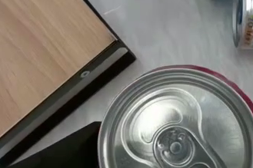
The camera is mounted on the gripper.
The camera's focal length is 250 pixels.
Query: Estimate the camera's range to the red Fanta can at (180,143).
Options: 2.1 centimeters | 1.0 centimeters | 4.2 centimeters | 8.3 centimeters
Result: 8.3 centimeters
